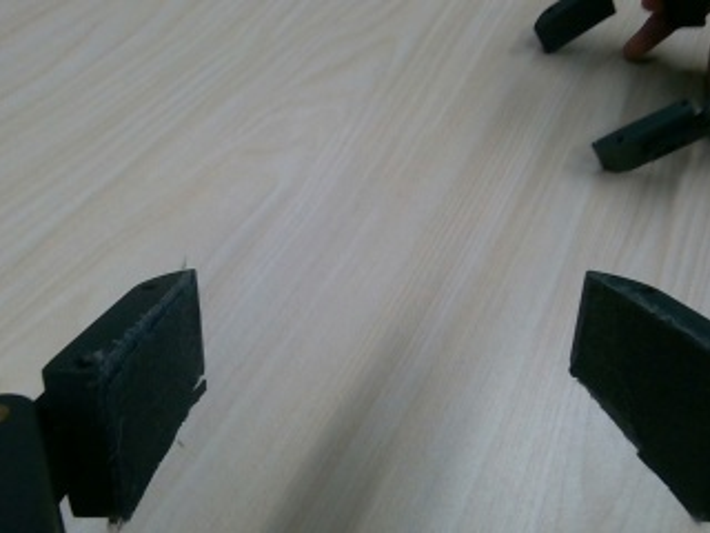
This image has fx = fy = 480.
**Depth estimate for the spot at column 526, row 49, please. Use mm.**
285 mm.

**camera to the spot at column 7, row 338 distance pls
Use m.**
0.166 m.

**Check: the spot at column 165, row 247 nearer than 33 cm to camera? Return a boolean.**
True

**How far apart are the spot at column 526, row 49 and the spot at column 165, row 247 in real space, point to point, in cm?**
23.4 cm.

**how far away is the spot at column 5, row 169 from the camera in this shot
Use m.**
0.202 m.

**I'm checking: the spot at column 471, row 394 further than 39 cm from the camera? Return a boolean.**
False

